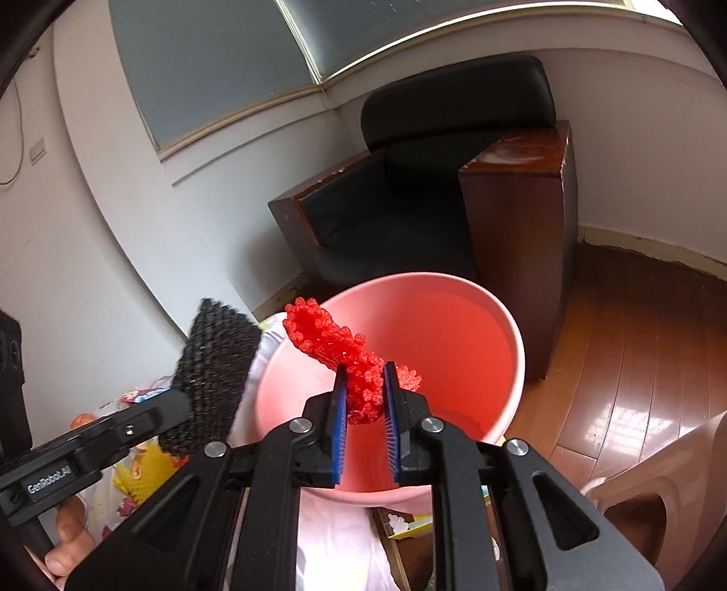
The photo places point column 516, row 420 at a depth of 561 millimeters.
Checking point column 476, row 265 against point column 414, row 399, the one with less depth is point column 414, row 399.
Point column 468, row 233 is at a depth of 655 millimeters.
